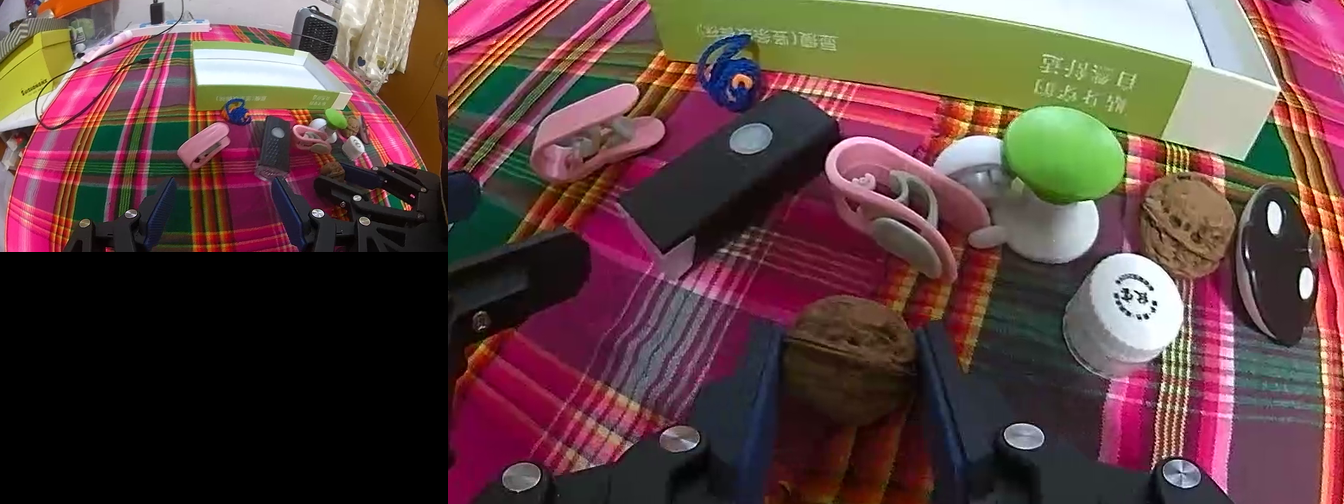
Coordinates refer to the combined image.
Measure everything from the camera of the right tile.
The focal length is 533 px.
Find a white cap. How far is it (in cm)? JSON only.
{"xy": [1123, 306], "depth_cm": 10.8}
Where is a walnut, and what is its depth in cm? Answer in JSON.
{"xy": [848, 358], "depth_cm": 10.3}
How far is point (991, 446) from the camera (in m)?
0.075
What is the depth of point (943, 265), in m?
0.129
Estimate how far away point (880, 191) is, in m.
0.149
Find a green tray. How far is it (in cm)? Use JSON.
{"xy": [915, 37], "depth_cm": 17.0}
